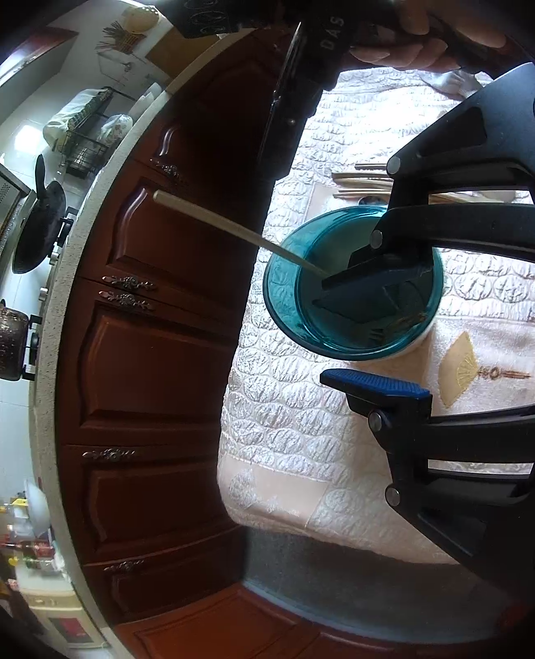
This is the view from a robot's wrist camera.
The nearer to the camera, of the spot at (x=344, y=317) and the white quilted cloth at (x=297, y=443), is the spot at (x=344, y=317).
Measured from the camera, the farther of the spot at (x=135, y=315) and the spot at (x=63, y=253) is the spot at (x=135, y=315).
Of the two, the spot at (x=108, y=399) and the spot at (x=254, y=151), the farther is the spot at (x=254, y=151).
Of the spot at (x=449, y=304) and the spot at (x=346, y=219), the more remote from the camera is the spot at (x=449, y=304).
